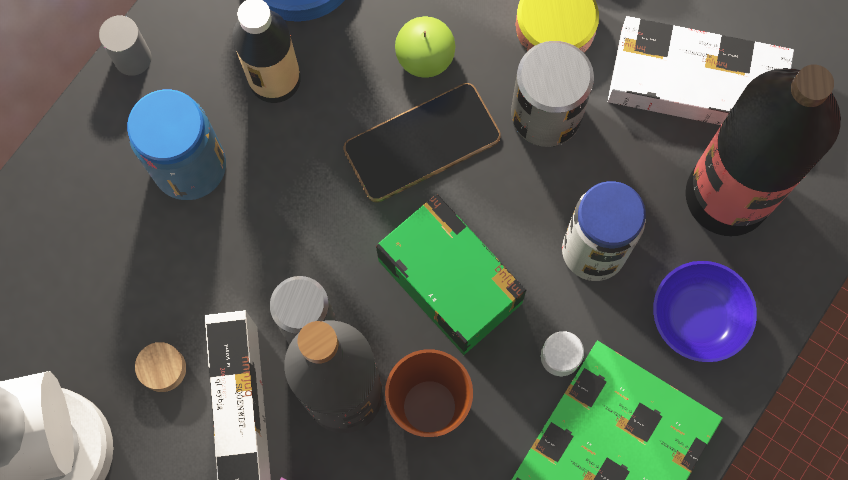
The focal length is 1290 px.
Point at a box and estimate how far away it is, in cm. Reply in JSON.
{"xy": [687, 69], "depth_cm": 131.6}
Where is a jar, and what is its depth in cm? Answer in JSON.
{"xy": [176, 144], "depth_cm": 120.5}
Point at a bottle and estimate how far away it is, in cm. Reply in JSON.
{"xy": [764, 149], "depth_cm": 108.1}
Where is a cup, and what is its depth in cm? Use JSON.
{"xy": [429, 393], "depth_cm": 126.8}
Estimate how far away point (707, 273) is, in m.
1.283
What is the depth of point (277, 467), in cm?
125.5
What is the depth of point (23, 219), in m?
1.321
